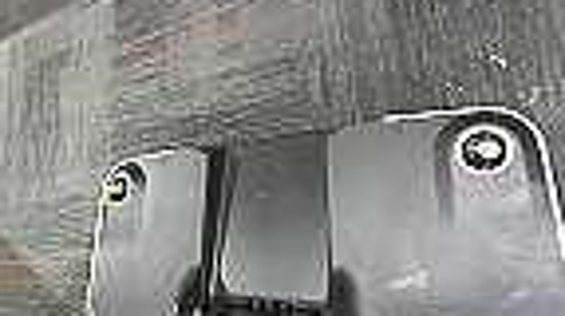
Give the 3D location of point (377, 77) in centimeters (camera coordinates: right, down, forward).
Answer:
(19.2, -16.5, 72.5)

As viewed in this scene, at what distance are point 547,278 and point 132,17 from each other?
3.659 feet

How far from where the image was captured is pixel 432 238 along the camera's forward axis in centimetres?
37.9

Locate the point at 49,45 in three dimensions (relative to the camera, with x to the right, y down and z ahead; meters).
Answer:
(-0.820, -0.397, 1.155)

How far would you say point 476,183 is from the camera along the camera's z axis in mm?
376

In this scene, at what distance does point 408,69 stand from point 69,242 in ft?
3.386

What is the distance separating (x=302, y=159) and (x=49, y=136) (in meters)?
0.998

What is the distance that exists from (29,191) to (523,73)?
4.501 ft

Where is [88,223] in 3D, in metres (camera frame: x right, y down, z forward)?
(-0.571, 0.192, 0.970)

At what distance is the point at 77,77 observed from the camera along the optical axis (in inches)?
42.41

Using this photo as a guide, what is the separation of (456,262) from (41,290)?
3.826 ft

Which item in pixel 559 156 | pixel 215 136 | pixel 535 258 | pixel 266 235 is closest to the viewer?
pixel 535 258

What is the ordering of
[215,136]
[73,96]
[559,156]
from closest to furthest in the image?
[559,156] → [215,136] → [73,96]

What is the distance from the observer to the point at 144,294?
502 mm

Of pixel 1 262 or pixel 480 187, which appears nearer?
pixel 480 187

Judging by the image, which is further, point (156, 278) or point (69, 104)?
point (69, 104)

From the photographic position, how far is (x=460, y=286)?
358 mm

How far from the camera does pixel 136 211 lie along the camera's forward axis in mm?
552

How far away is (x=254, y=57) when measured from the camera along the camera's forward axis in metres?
0.841

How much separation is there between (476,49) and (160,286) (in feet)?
2.244

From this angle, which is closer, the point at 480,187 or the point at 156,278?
the point at 480,187

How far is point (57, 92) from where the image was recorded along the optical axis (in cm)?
110.7

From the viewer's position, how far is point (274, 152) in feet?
1.733
